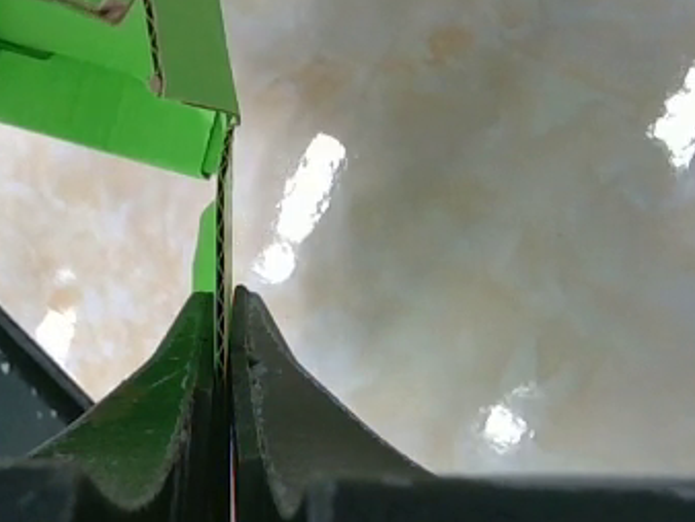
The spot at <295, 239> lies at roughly 29 centimetres from the camera.
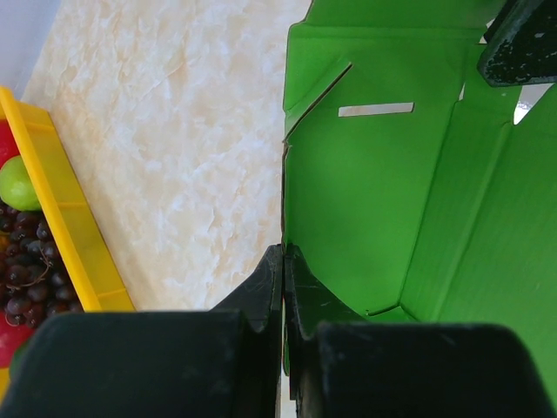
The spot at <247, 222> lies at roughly 34 centimetres from the camera.
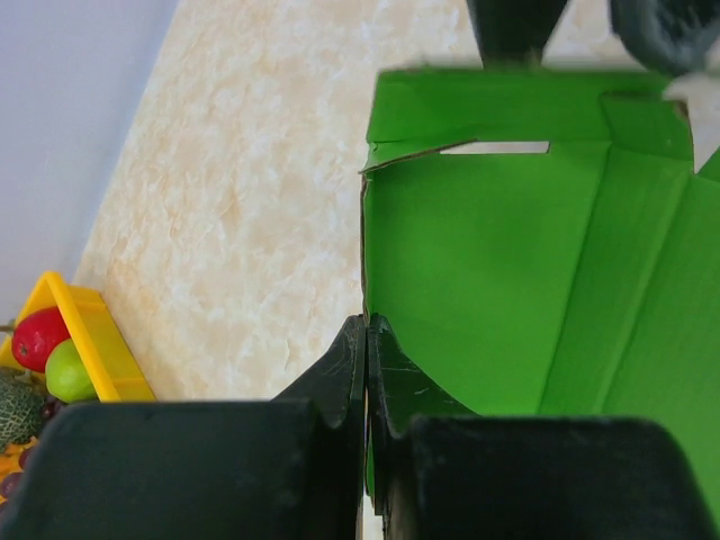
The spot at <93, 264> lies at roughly 58 centimetres from the camera.
